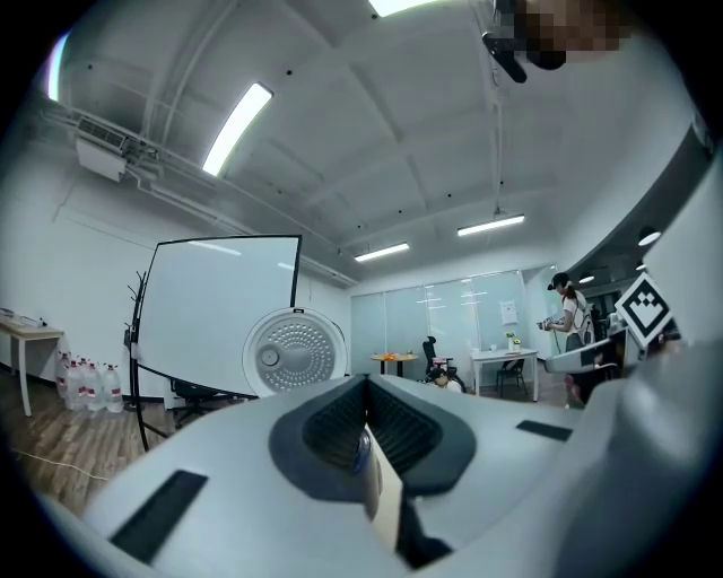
I want to know how far the spot at pixel (428,212) is from the camera. Roughly is fine.
Depth: 319 centimetres.
Is the gap between the camera and the spot at pixel (314,321) smaller than 81 centimetres? Answer yes or no.
yes
From the camera's point of view, which is nearer: the spot at pixel (319,370) or the spot at pixel (510,253)?
The spot at pixel (319,370) is in front.
Estimate the distance between the camera and the spot at pixel (306,308). Roughly is fine.
Close to 44 centimetres.
how far away is the lid near (295,352) from the camera in this shot
Roughly is fine.
41 centimetres, roughly.
Report the depth value at the spot at pixel (384,330). Roughly is fine.
The spot at pixel (384,330) sits about 429 centimetres away.
I want to know how far the lid near (295,352) is from the spot at pixel (306,308). Roughly is fine.
Just about 12 centimetres.
